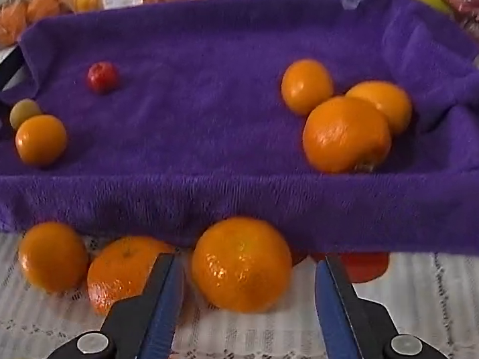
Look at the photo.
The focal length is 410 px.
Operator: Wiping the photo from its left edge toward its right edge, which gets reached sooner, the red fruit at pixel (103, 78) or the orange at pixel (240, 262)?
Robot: The red fruit.
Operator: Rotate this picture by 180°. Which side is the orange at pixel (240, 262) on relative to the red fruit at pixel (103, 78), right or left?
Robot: Left.
